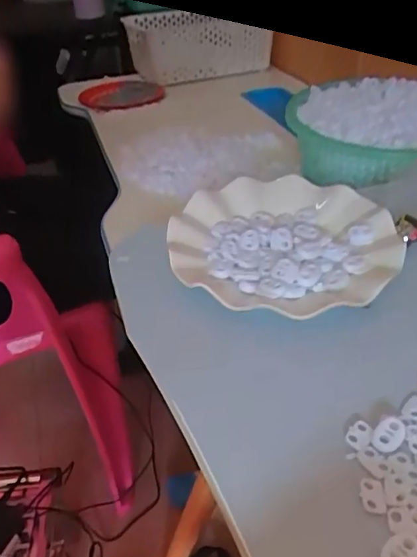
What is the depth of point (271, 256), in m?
0.42
